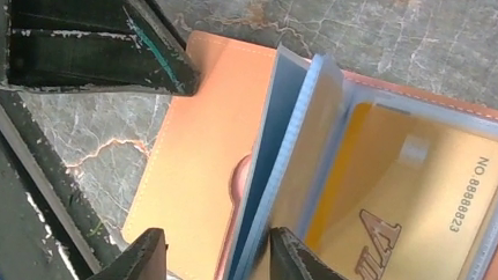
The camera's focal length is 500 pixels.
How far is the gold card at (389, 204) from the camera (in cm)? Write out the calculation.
True span: about 5.3 cm
Opposite edges: (327, 180), (478, 238)
Span in the image = sqrt((478 - 327)^2 + (238 - 180)^2) = 162 px
Depth = focal length * true span / span in the image = 500 * 5.3 / 162 = 16.4 cm
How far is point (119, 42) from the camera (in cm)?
19.9
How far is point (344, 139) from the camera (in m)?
0.181
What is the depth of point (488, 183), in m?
0.152
